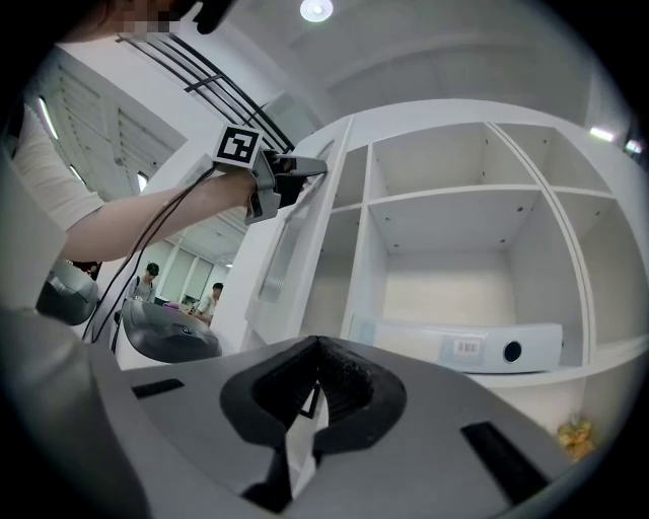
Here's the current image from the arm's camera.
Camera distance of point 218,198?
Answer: 21.0 centimeters
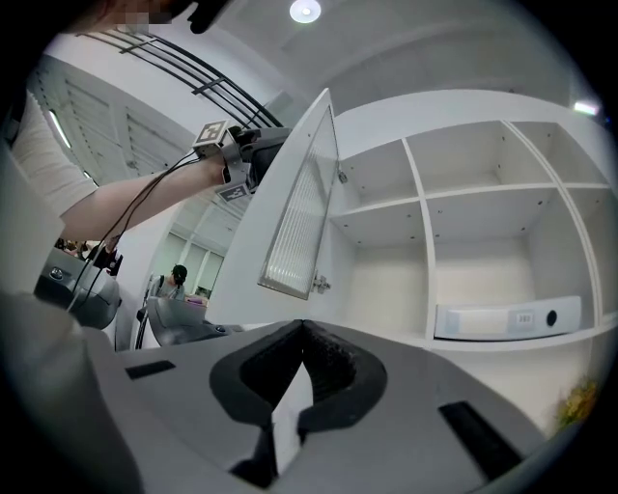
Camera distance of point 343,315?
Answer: 49.5 centimeters
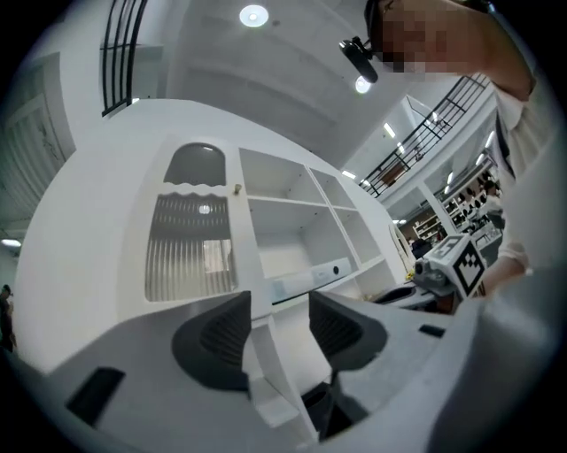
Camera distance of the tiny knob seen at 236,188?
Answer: 36.4 centimeters
